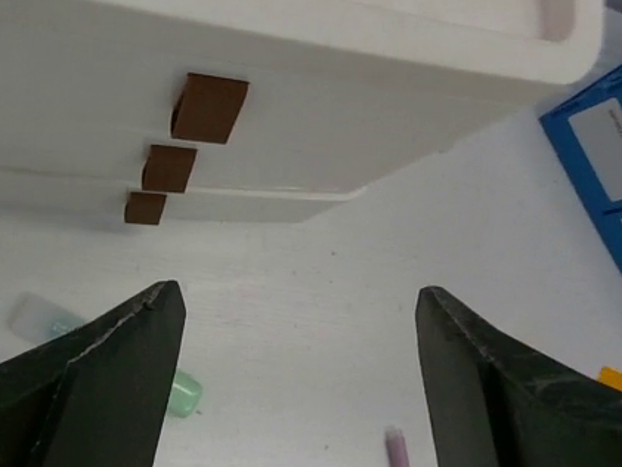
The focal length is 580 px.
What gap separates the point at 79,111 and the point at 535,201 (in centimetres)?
42.5

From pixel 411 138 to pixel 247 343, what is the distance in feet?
0.67

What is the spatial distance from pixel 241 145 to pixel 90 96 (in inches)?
2.74

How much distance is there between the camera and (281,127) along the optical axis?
0.23 metres

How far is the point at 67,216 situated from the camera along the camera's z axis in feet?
1.20

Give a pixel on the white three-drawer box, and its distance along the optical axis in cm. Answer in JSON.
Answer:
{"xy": [226, 19], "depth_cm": 15.8}

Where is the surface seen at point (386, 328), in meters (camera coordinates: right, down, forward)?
(0.057, 0.072, 0.441)

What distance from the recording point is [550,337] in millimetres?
504

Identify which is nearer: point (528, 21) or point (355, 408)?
point (528, 21)

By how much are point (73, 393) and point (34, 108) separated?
0.508 feet

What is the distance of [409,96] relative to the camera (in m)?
0.21

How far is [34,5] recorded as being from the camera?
148mm

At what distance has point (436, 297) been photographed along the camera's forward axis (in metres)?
0.13

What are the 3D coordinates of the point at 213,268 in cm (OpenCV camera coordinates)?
(-6.6, 2.4, 39.7)

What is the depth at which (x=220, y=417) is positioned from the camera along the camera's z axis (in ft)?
1.25

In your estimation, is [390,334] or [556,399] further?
[390,334]

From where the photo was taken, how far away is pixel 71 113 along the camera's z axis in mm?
214
